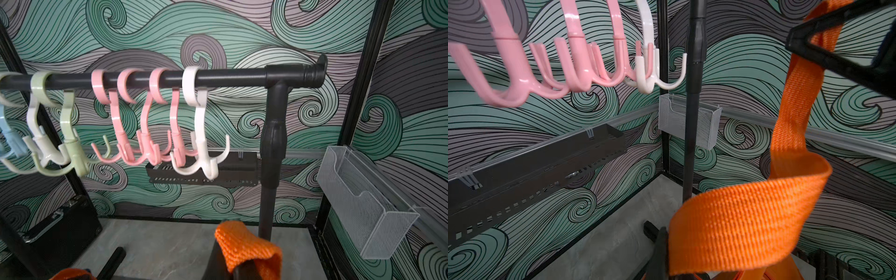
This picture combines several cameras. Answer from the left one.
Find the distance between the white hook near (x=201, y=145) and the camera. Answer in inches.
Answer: The camera is 8.4 inches from the white hook near (x=201, y=145).
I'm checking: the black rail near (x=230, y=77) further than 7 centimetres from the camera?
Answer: yes
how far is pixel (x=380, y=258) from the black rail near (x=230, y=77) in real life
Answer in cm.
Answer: Looks like 55.4 centimetres.
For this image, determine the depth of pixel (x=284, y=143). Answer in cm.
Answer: I'd estimate 20.4 centimetres.
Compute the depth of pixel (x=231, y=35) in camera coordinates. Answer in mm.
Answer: I'd say 515 millimetres.
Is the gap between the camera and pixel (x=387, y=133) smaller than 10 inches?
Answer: no
